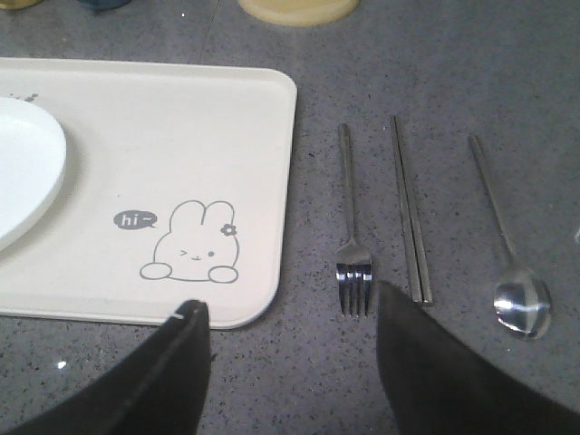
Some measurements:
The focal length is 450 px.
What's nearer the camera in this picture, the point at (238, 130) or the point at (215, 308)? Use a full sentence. In the comparison between the point at (238, 130) and the point at (215, 308), the closer to the camera is the point at (215, 308).
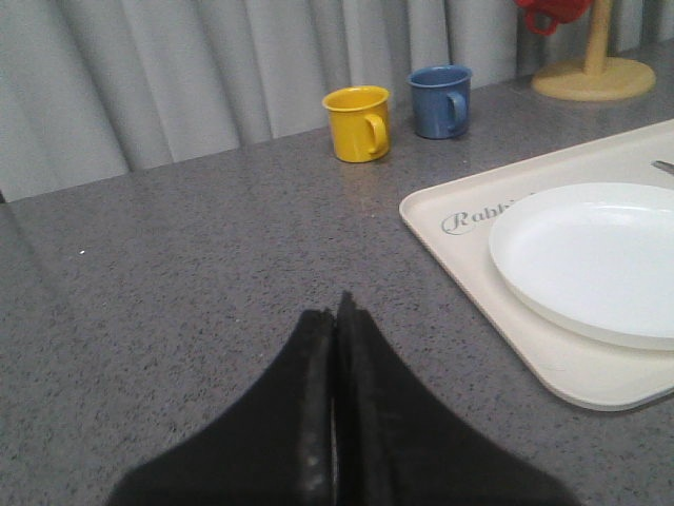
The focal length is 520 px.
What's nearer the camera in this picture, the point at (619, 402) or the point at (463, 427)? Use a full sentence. In the comparison between the point at (619, 402) and the point at (463, 427), the closer to the camera is the point at (463, 427).
